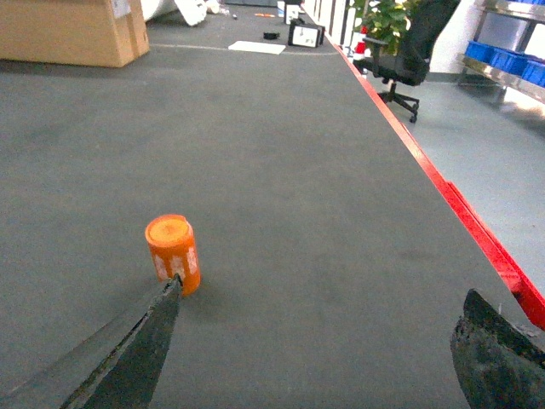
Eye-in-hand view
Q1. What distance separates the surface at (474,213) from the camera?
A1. 54.4 cm.

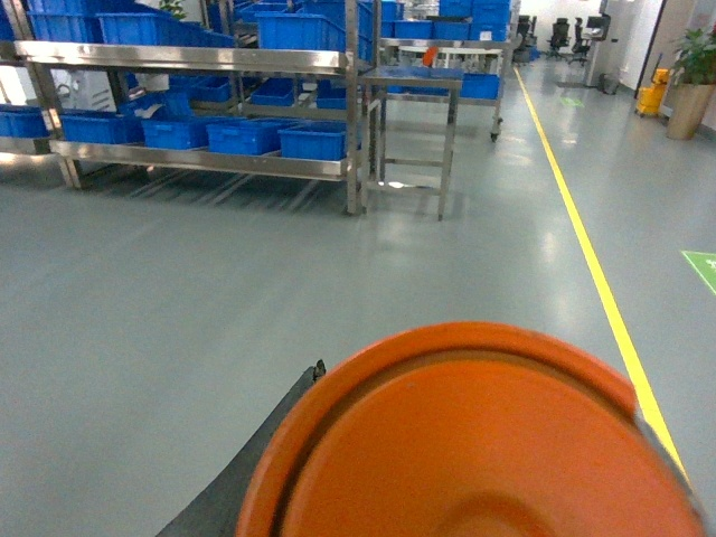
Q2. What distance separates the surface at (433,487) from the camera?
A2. 8.7 cm.

